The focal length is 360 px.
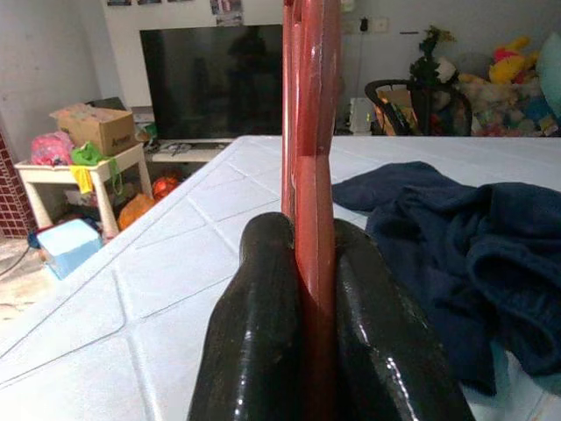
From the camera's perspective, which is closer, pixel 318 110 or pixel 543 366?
pixel 318 110

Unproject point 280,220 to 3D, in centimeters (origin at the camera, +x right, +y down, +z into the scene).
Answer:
(-0.1, 0.3, 8.7)

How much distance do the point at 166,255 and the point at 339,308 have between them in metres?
0.336

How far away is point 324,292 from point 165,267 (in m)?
0.310

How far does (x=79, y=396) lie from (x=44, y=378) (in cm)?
3.4

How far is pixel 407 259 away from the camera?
0.286 m

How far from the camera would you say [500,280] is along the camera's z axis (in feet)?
0.718

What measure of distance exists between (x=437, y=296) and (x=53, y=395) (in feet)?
0.833

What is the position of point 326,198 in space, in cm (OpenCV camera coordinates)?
(0.9, -0.2, 7.9)

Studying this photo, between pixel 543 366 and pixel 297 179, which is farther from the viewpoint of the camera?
pixel 543 366

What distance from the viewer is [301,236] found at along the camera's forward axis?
0.074m

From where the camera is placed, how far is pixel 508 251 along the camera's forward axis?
0.709 ft

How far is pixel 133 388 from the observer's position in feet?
0.736

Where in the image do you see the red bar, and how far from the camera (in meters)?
(308, 131), 0.084 meters

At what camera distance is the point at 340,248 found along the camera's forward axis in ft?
0.245

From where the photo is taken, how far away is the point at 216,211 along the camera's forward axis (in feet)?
1.538

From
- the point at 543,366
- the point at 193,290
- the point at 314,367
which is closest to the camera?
the point at 314,367

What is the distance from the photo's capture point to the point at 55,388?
227 millimetres
